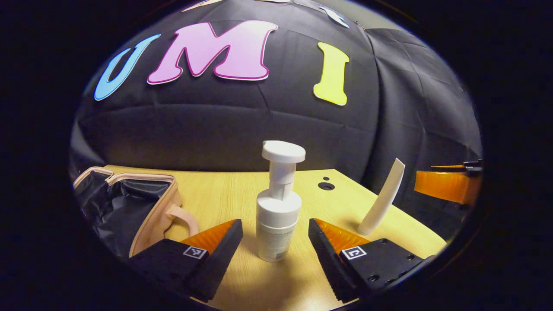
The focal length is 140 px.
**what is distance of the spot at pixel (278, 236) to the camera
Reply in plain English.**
The estimated depth of the spot at pixel (278, 236) from the camera is 4.8 inches.

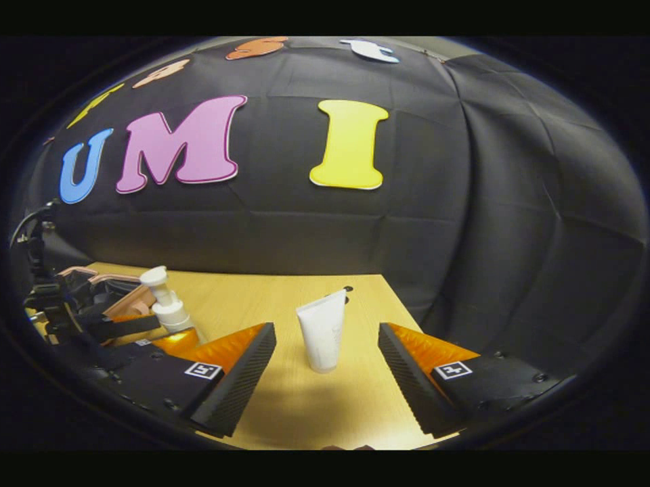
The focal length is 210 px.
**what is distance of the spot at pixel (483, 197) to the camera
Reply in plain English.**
The estimated depth of the spot at pixel (483, 197) from the camera is 17.3 inches.

